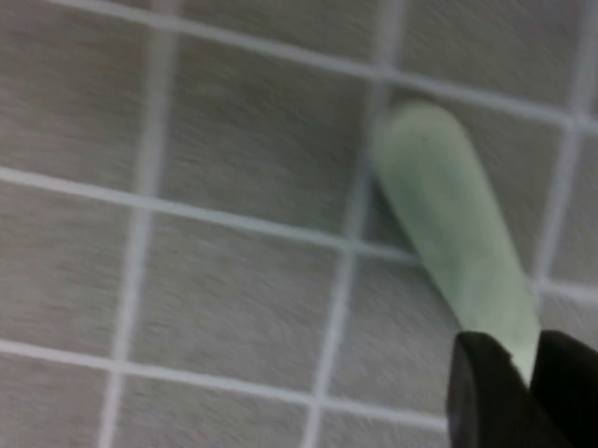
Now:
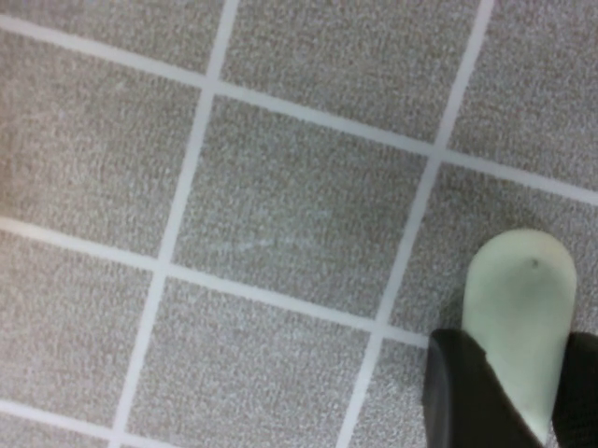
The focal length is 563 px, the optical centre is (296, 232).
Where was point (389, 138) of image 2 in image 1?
out of view
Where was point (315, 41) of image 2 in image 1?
out of view
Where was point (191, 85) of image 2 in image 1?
out of view
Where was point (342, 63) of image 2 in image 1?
out of view
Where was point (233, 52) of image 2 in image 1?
out of view
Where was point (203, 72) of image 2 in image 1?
out of view
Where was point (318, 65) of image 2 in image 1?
out of view
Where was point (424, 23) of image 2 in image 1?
out of view
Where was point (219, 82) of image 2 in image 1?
out of view
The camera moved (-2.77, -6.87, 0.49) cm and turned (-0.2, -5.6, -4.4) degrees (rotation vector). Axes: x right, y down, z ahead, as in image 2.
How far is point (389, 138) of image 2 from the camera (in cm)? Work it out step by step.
Same point in image 1: out of view, so can't triangulate
Depth: about 13.0 cm
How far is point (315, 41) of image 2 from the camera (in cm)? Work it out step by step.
Same point in image 1: out of view, so can't triangulate
Depth: about 12.7 cm
